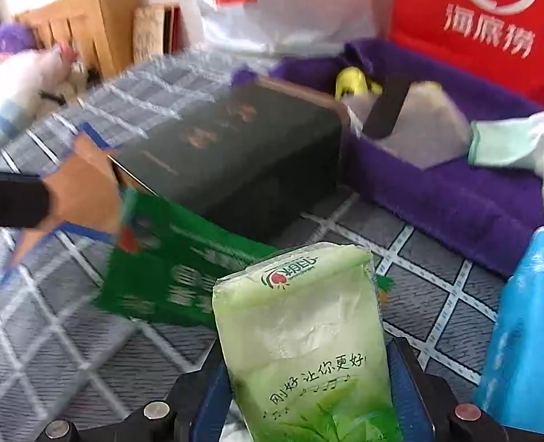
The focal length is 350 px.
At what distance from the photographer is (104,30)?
0.724 meters

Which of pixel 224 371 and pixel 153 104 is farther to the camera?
pixel 153 104

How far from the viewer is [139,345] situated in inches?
6.44

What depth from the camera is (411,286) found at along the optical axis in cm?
17.6

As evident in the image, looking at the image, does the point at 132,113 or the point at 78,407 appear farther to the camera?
the point at 132,113

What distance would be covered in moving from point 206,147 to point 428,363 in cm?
15.2

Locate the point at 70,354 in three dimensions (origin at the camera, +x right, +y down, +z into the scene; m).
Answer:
(-0.113, 0.069, 0.159)

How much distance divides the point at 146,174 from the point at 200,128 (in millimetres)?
42

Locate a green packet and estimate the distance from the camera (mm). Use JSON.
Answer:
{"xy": [169, 266], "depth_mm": 130}

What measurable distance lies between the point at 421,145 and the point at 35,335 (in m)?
0.290

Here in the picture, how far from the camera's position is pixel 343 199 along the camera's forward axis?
224 millimetres

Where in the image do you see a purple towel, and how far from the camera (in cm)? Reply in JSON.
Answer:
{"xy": [452, 187], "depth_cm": 17.6}

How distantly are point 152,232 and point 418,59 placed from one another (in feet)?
1.112

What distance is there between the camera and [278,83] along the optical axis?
0.720ft

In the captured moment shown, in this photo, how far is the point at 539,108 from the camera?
260 millimetres

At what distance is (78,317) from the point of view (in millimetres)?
175

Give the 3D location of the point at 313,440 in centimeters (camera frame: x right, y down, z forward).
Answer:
(1.1, 6.7, 9.1)

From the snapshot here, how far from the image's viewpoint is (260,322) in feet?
0.319

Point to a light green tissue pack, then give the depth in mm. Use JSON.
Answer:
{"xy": [308, 356], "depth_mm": 94}

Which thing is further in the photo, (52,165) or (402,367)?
(52,165)
